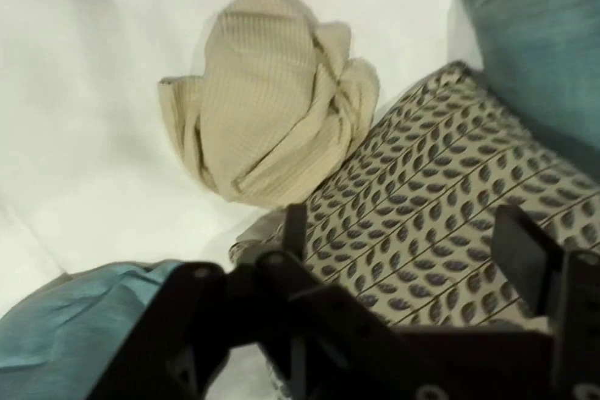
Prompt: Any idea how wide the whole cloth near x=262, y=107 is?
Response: Around 11.5 in

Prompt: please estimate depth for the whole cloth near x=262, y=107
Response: Around 22.9 in

